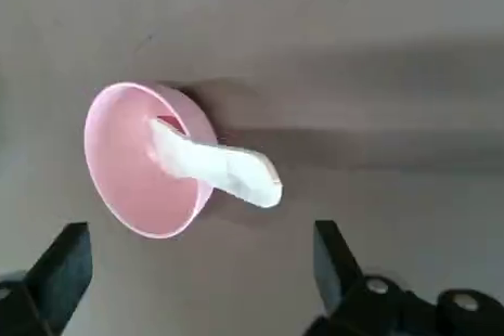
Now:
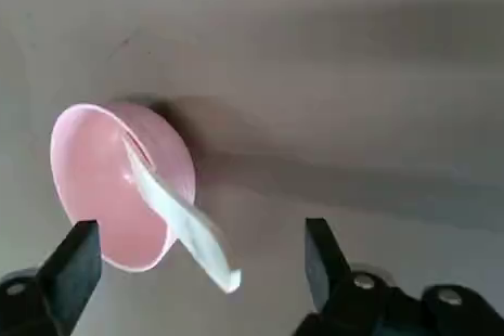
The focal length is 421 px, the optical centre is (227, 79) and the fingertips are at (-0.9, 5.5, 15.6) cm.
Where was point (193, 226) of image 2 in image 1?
[234, 161]
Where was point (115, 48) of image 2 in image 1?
[140, 43]
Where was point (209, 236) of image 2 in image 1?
[252, 159]
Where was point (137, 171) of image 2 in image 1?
[163, 146]
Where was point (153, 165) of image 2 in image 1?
[185, 132]
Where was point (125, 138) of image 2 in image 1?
[154, 116]
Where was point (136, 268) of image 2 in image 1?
[162, 234]
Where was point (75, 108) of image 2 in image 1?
[113, 87]
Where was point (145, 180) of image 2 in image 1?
[175, 148]
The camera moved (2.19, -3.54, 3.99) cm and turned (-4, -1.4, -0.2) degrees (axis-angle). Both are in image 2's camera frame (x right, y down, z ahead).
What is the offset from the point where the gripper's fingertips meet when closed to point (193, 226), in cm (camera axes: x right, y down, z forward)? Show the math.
Match in image 1: (234, 161)
Lens distortion: small
Corrected for the turn = (234, 161) rotated by (4, 1.4, 0.2) degrees = (244, 131)
Shift in y = 131 - 226 = -95 px
Pixels from centre = 131 - 79 = 52 px
Depth = (focal length * move down - pixels from centre * move ahead) / shift = (421 * (-3.54) - 52 * 3.99) / (-95) = (-1490.34 - 207.48) / (-95) = -1697.82 / (-95) = 17.9 cm
Right of the camera = (x - centre x) * depth / focal length = (193 - 227) * 17.9 / 421 = -1.4 cm
Down from the camera = (y - centre y) * depth / focal length = (226 - 79) * 17.9 / 421 = 6.3 cm
From the fingertips = (right, down, depth) - fingertips = (-1.4, 6.3, 17.9) - (-0.9, 5.5, 15.6) = (-0.5, 0.8, 2.3) cm
If I closed now, would that point be between the fingertips? no
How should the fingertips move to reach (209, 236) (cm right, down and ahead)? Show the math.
Match in image 1: (252, 159)
Lens distortion: small
Corrected for the turn = (252, 159) rotated by (4, 1.4, 0.2) degrees = (262, 129)
Shift in y = 129 - 236 = -107 px
Pixels from centre = 129 - 79 = 50 px
Depth = (focal length * move down - pixels from centre * move ahead) / shift = (421 * (-3.54) - 50 * 3.99) / (-107) = (-1490.34 - 199.5) / (-107) = -1689.84 / (-107) = 15.8 cm
Right of the camera = (x - centre x) * depth / focal length = (209 - 227) * 15.8 / 421 = -0.7 cm
Down from the camera = (y - centre y) * depth / focal length = (236 - 79) * 15.8 / 421 = 5.9 cm
From the fingertips = (right, down, depth) - fingertips = (-0.7, 5.9, 15.8) - (-0.9, 5.5, 15.6) = (0.2, 0.4, 0.2) cm
If I closed now, would that point be between the fingertips? yes
